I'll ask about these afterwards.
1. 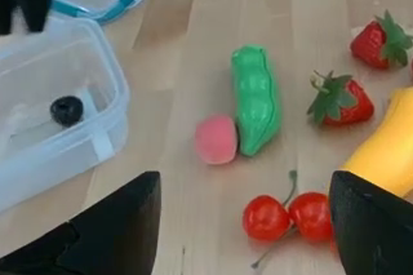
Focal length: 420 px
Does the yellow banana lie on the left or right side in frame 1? right
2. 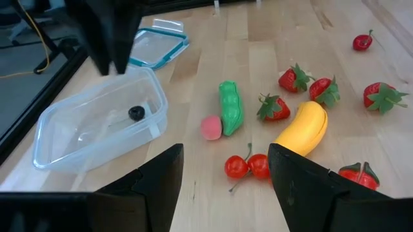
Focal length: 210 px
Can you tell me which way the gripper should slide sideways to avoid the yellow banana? left
